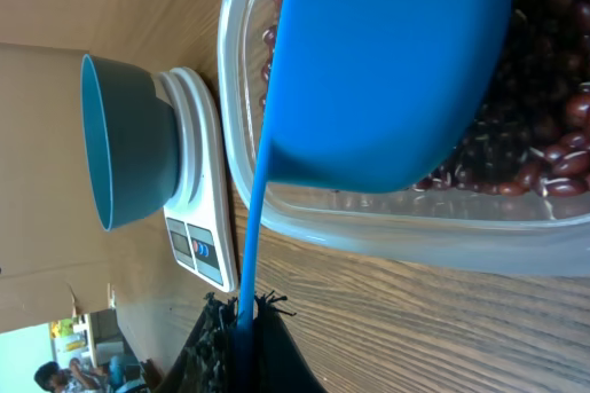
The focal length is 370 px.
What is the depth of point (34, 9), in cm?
76.8
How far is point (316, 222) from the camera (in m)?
0.133
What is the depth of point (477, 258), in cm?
8.7
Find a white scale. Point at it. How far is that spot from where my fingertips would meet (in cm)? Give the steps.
Where the fingertips would meet: pixel (250, 322), depth ~ 9.5 cm
White scale: pixel (197, 207), depth ~ 36.1 cm
Ahead = object depth - fingertip depth = 36.1 - 9.5 = 26.6 cm
Right of the fingertips ~ -5.2 cm
Down from the fingertips ~ -1.3 cm
Straight-line distance = sqrt(ahead**2 + right**2 + down**2) = sqrt(26.6**2 + (-5.2)**2 + (-1.3)**2) = 27.1 cm
